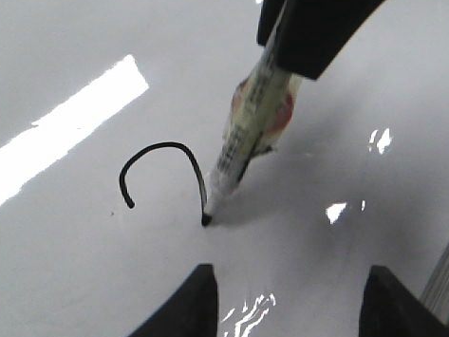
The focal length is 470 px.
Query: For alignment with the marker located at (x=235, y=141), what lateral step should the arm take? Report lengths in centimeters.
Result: 2.3 centimeters to the left
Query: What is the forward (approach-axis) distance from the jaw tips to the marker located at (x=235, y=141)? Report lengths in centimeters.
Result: approx. 10.4 centimeters
